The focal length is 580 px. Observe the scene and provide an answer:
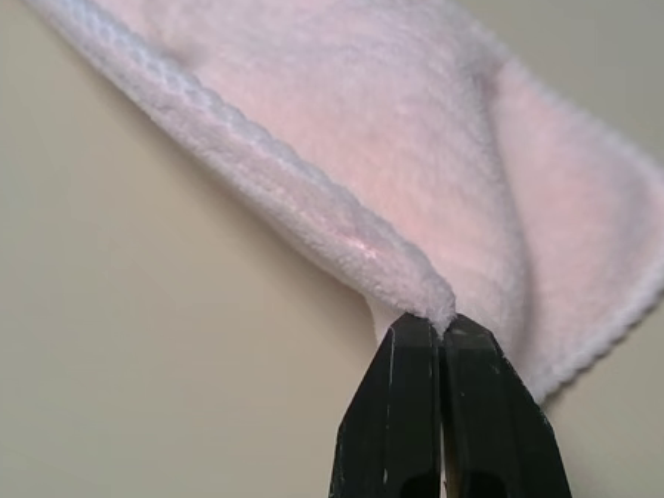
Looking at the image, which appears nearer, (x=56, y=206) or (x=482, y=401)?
(x=482, y=401)

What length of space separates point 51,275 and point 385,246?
15.9 cm

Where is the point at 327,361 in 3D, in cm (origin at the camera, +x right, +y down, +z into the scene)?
(-0.1, 4.3, 22.0)

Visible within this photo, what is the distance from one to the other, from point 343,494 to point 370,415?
0.017 metres

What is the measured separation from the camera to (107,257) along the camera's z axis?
24.7cm

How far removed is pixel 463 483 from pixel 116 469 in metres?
0.152

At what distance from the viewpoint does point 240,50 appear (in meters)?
0.248

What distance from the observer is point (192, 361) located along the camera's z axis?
220mm

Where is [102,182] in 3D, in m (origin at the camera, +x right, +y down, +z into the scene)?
(-0.103, -0.030, 0.273)

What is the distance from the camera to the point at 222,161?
0.176 meters

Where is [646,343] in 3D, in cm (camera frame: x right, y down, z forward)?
(12.7, 3.8, 22.4)

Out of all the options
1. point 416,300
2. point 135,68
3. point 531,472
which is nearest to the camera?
point 531,472

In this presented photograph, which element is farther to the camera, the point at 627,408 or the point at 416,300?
the point at 627,408

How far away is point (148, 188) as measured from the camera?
27.3cm

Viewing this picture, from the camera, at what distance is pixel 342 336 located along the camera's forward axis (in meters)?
0.226

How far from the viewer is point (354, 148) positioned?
209 mm

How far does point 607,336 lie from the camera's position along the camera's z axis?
22.2cm

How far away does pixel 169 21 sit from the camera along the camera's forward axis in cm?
26.4

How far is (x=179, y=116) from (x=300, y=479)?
12.3 centimetres

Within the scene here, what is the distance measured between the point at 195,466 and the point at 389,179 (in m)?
0.116

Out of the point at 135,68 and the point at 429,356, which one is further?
the point at 135,68

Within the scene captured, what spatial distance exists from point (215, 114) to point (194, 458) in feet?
0.370

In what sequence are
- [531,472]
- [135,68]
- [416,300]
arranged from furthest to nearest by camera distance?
[135,68], [416,300], [531,472]
